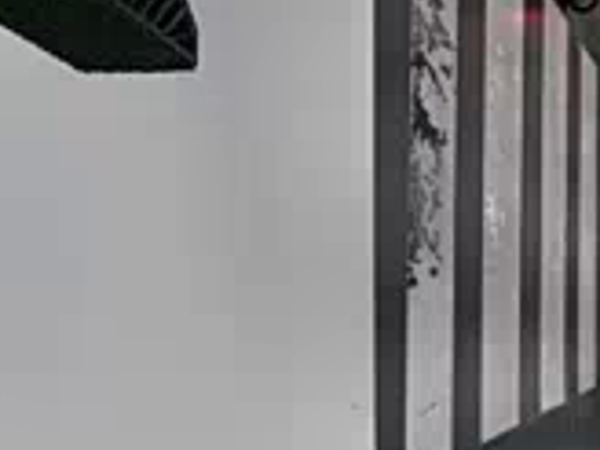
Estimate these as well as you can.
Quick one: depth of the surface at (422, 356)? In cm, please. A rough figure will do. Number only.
261
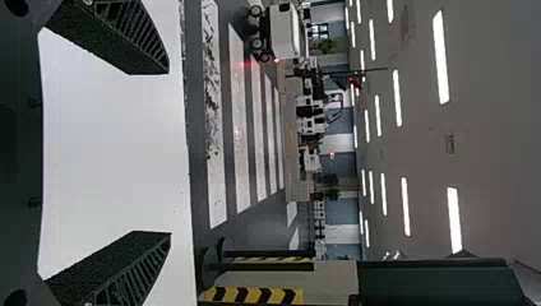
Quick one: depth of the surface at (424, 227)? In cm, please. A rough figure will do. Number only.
493
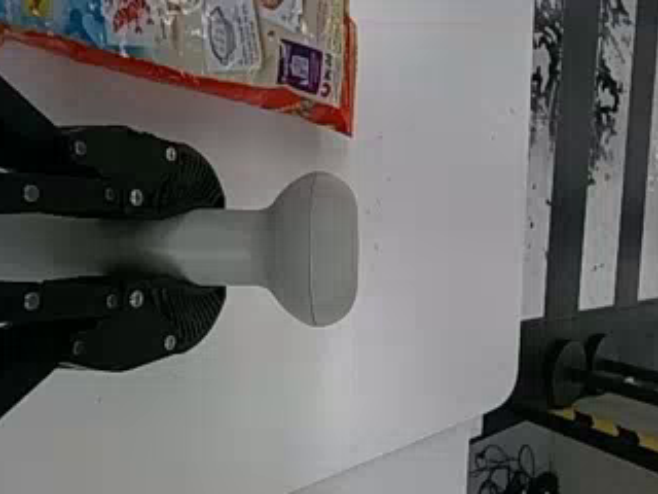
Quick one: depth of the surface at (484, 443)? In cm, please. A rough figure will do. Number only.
173
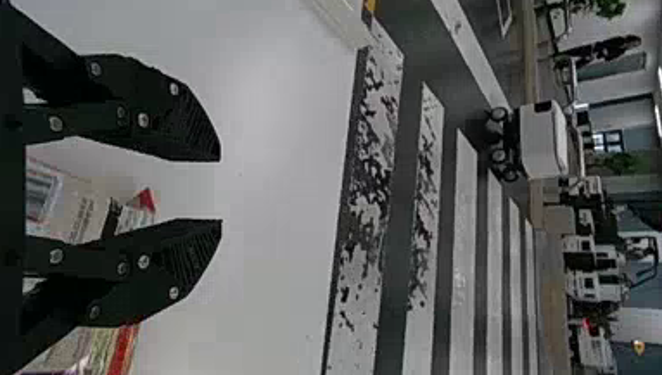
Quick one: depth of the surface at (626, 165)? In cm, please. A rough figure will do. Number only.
1196
